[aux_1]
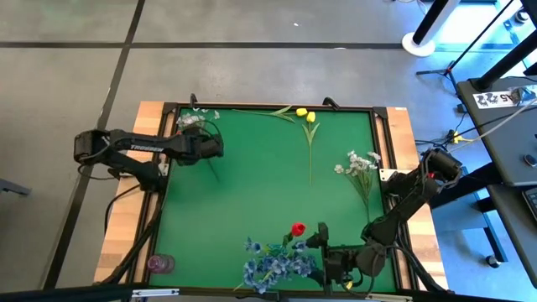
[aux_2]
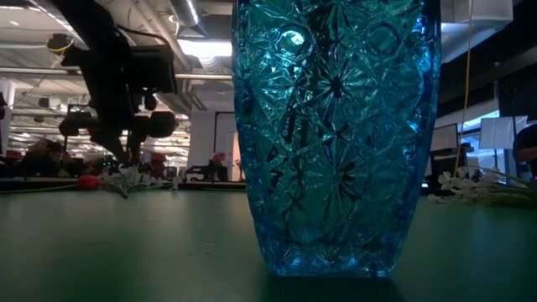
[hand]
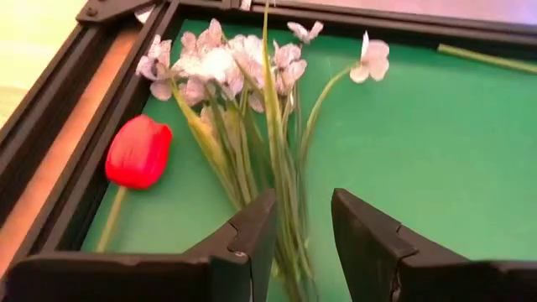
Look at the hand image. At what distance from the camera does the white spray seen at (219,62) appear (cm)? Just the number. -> 20.7
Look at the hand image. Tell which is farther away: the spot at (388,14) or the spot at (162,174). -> spot at (388,14)
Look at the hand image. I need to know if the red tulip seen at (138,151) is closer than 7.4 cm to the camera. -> no
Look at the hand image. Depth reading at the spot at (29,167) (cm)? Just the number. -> 17.8
